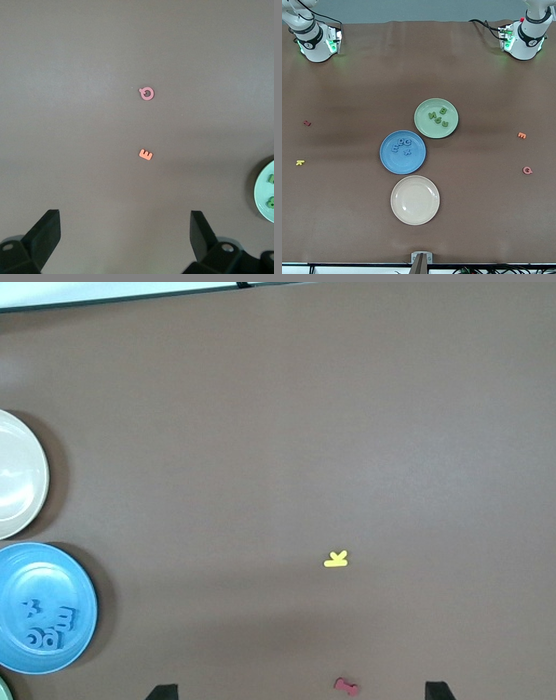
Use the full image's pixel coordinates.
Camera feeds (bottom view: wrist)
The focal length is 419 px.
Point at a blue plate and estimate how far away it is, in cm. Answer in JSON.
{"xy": [25, 574], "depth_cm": 63.9}
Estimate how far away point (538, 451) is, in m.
0.586
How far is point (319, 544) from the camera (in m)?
0.612
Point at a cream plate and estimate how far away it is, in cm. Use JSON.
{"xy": [9, 471], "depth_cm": 63.3}
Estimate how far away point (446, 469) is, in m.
0.596
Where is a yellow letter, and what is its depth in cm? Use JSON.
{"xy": [335, 560], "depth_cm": 60.9}
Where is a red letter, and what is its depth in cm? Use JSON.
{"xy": [347, 687], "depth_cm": 61.4}
